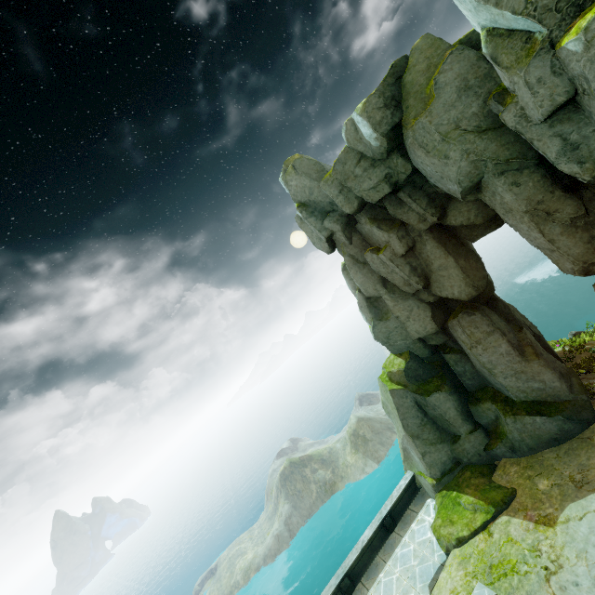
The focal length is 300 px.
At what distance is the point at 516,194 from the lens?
873 centimetres

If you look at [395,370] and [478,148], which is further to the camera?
[395,370]

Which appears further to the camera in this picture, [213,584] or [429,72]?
[213,584]

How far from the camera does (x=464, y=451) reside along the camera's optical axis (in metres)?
16.1

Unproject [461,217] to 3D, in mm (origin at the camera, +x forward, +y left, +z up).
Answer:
(12406, -6843, 3354)

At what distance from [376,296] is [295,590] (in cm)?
4477

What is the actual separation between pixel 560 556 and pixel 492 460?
5.99 meters

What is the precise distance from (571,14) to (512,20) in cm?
102

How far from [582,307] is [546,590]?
63.3 metres

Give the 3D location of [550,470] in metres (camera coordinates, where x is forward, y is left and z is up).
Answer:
(12.54, -10.68, -7.31)

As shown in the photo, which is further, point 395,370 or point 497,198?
point 395,370

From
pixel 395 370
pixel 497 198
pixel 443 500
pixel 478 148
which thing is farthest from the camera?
pixel 395 370

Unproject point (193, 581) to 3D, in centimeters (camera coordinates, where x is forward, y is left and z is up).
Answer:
(7700, 2683, -7351)

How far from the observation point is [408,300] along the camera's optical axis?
16.6 metres

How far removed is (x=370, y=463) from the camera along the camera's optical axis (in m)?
45.0

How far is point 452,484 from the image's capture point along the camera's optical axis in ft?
50.9

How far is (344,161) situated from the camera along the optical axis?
43.0 ft

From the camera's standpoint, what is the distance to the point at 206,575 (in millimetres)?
52906

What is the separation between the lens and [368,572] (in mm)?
15750

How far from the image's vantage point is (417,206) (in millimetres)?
12703

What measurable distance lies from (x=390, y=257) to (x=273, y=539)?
4946 cm

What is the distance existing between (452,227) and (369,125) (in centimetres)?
646

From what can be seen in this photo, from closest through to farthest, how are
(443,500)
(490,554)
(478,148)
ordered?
(478,148)
(490,554)
(443,500)
